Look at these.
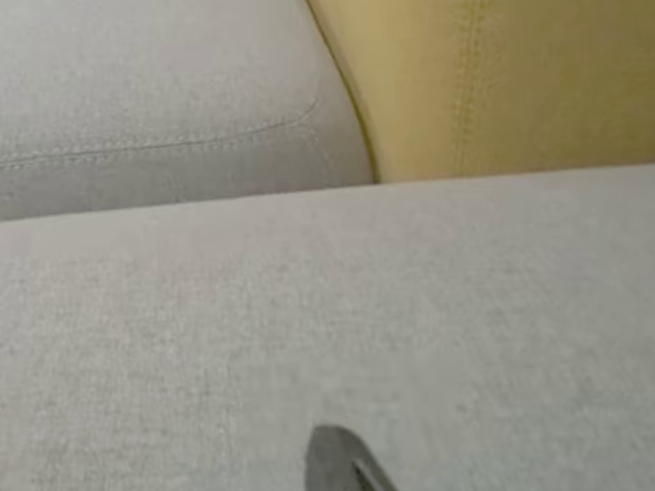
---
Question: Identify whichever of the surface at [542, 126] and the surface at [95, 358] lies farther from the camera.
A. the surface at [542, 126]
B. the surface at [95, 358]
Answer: A. the surface at [542, 126]

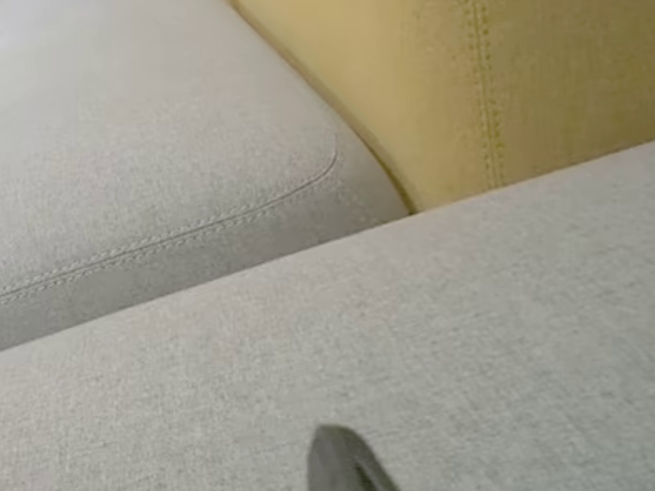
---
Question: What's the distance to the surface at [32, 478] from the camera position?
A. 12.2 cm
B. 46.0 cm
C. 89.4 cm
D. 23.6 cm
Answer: D. 23.6 cm

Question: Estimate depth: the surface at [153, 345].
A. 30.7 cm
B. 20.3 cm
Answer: A. 30.7 cm

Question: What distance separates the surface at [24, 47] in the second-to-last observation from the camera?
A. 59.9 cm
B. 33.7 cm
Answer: A. 59.9 cm

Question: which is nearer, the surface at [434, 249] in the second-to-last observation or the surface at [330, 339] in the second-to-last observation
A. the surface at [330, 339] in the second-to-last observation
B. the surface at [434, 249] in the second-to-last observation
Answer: A. the surface at [330, 339] in the second-to-last observation

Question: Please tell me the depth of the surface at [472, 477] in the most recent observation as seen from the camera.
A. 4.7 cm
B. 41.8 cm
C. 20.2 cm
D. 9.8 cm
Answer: C. 20.2 cm

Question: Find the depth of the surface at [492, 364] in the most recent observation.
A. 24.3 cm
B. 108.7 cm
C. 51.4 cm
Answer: A. 24.3 cm

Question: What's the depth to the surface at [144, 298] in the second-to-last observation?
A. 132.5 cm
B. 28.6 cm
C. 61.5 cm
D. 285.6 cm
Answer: B. 28.6 cm

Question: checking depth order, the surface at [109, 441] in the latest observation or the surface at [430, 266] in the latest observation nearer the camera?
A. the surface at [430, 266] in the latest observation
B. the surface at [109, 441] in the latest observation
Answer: B. the surface at [109, 441] in the latest observation

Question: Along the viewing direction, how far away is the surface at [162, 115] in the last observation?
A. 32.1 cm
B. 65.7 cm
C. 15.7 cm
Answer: B. 65.7 cm

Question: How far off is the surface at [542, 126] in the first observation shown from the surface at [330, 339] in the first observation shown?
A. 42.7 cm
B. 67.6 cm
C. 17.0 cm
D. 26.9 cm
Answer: D. 26.9 cm

